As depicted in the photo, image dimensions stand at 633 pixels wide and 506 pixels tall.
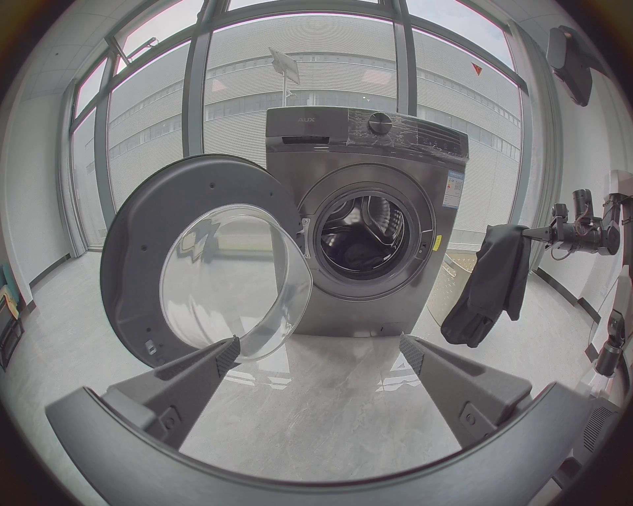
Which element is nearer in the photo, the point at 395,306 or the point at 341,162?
the point at 341,162

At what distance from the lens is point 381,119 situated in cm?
33.9

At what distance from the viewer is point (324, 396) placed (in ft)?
1.578

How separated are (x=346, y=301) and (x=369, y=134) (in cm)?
53.3

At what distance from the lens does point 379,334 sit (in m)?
0.688

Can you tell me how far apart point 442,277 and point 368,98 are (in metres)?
1.169

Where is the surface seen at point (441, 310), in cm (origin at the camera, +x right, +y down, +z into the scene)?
(63.7, 29.3, 72.2)

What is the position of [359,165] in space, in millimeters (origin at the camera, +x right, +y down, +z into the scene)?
(113, -228, 410)

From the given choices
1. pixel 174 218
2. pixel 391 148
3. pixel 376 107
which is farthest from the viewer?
pixel 376 107

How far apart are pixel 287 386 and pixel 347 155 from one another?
75.6 centimetres

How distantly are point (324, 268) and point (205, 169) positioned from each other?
43.6cm

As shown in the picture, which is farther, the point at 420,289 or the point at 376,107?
the point at 376,107

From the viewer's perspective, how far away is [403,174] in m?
0.409

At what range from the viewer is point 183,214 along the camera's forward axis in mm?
194

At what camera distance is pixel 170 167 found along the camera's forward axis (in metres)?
0.172

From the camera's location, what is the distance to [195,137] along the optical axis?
926mm

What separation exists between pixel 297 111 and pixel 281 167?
15.4cm

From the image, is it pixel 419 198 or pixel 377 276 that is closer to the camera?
pixel 419 198

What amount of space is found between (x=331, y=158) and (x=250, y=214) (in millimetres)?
260

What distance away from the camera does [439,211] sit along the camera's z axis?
44.3 centimetres

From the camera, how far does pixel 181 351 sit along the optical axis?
0.217m

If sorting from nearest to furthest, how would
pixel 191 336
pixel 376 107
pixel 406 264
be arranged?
1. pixel 191 336
2. pixel 406 264
3. pixel 376 107

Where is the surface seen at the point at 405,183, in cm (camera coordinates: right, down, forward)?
(24.6, -19.3, 42.3)
